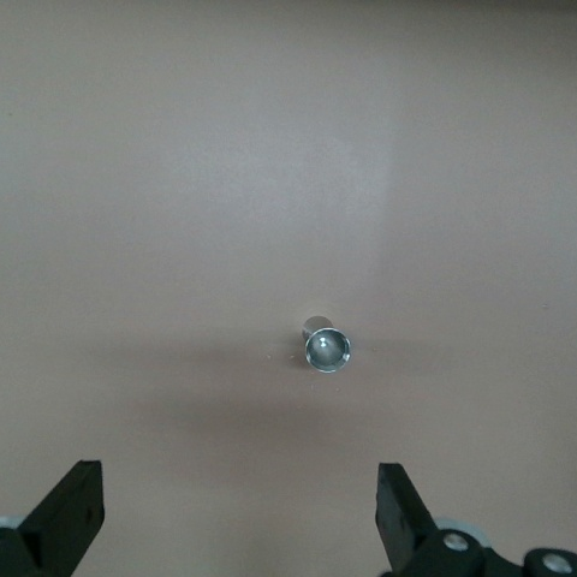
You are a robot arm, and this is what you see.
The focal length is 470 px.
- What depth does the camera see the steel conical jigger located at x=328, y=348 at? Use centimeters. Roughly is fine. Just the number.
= 59
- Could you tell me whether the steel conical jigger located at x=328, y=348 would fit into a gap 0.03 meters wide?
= No
